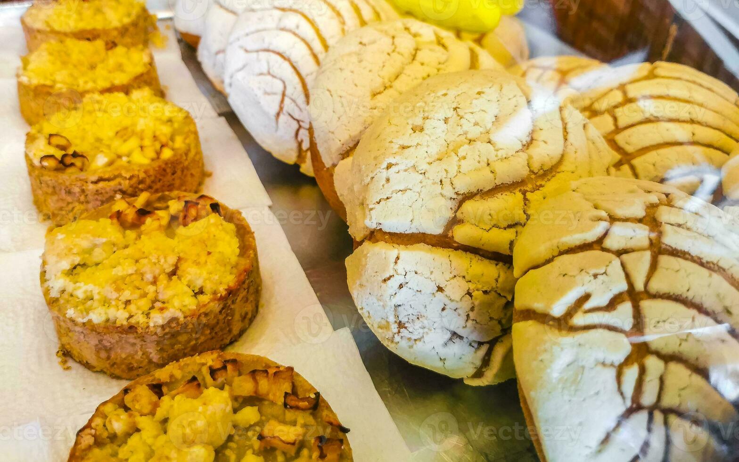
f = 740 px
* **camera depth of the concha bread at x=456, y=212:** 27.8 centimeters.
